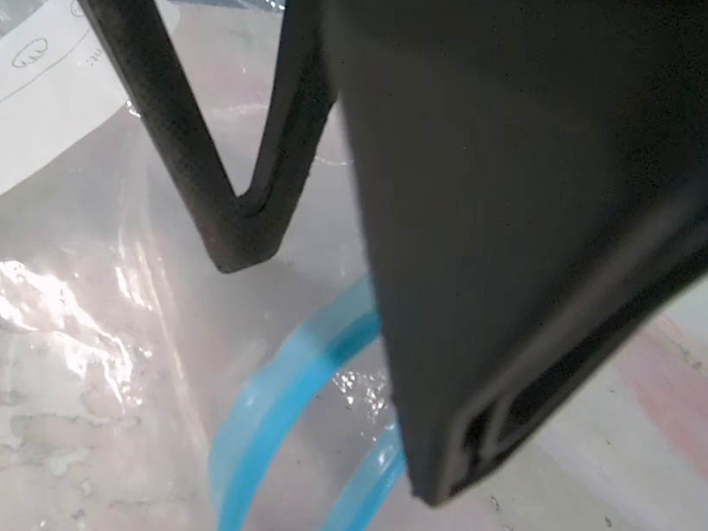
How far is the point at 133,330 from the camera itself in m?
0.21

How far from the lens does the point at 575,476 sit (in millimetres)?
266

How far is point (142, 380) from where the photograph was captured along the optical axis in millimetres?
196

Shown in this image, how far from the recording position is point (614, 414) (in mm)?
310

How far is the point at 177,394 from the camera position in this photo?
199 mm

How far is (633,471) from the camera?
28.6 cm

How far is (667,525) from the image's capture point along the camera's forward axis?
270 mm

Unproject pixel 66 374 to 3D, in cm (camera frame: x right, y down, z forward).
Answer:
(-9.8, 3.6, 18.3)

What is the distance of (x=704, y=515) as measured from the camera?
28.5cm

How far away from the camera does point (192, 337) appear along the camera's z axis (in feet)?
0.72

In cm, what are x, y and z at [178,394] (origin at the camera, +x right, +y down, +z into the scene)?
(-6.3, 4.3, 19.9)
